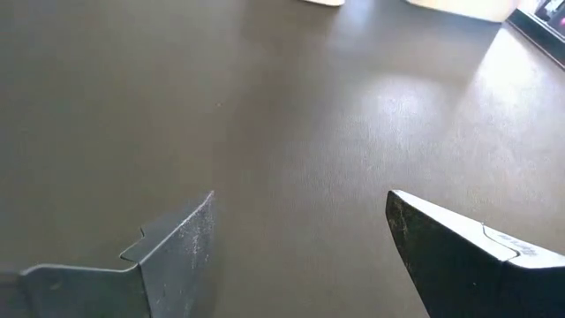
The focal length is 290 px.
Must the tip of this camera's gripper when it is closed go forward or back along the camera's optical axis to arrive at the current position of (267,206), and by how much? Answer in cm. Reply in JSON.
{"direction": "forward", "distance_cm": 4.6}

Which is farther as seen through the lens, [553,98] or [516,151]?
[553,98]

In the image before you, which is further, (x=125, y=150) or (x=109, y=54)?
(x=109, y=54)

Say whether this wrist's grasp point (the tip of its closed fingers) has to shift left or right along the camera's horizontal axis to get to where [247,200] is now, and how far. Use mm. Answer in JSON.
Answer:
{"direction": "left", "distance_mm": 29}

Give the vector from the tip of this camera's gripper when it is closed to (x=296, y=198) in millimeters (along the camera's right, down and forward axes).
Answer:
(-2, 3, 53)

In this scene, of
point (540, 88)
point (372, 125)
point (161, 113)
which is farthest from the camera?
point (540, 88)

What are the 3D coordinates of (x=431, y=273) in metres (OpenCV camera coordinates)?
(0.043, 0.032, 0.081)

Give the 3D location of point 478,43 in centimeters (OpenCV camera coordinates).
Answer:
(25.4, -15.0, 36.6)

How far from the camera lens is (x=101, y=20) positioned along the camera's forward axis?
0.773 ft

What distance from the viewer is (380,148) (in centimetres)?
20.2

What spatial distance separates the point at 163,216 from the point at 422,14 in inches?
17.59

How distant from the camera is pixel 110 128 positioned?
16.7 cm

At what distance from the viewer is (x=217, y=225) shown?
14.2cm

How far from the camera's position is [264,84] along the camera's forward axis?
22.3cm

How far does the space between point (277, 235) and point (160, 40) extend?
19.0 centimetres

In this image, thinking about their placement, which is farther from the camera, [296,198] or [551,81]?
[551,81]

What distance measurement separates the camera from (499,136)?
0.242 metres

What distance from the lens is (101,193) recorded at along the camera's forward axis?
141mm

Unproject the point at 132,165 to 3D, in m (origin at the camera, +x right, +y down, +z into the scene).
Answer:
(-0.080, 0.003, 0.154)

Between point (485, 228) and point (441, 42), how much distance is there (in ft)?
1.129

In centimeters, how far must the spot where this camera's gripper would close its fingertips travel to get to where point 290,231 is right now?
4.4

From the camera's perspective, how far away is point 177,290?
7.5 cm

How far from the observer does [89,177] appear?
145 mm

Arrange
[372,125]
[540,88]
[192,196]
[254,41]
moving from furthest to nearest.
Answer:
[540,88], [254,41], [372,125], [192,196]

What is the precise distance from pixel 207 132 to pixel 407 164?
0.446 ft

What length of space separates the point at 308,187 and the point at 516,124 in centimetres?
22.4
